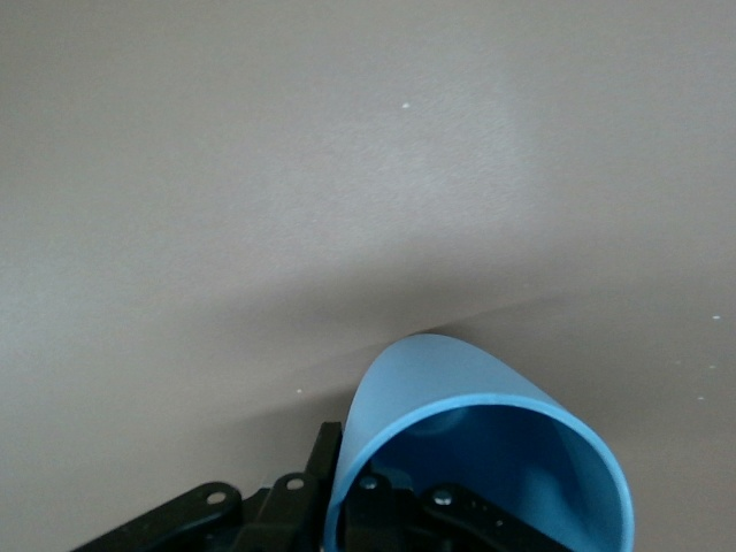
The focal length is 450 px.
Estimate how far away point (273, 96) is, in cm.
21.2
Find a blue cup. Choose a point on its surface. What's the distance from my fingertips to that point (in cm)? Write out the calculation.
Where the fingertips would meet: at (343, 449), depth ~ 16.4 cm
Blue cup: at (533, 443), depth ~ 16.5 cm
Forward = object depth - fingertip depth = 16.5 - 16.4 = 0.1 cm
Right of the fingertips ~ 7.0 cm
Down from the fingertips ~ -0.2 cm
Straight-line distance = sqrt(forward**2 + right**2 + down**2) = sqrt(0.1**2 + 7.0**2 + (-0.2)**2) = 7.0 cm
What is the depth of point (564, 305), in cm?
21.3
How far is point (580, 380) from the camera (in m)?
0.22
